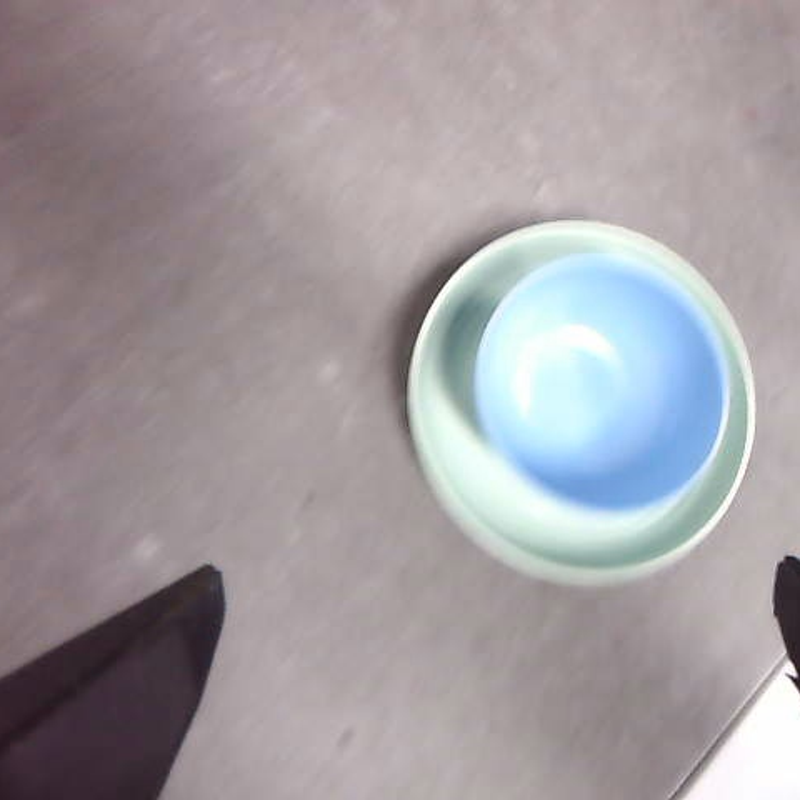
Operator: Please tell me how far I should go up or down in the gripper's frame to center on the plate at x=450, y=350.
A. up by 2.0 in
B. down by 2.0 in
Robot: B
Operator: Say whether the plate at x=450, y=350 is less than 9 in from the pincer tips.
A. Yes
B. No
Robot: B
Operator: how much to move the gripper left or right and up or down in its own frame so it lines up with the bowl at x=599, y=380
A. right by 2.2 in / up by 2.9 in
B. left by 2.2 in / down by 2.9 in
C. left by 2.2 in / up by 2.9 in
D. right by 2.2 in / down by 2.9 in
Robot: D
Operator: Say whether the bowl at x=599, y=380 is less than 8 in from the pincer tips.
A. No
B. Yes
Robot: A
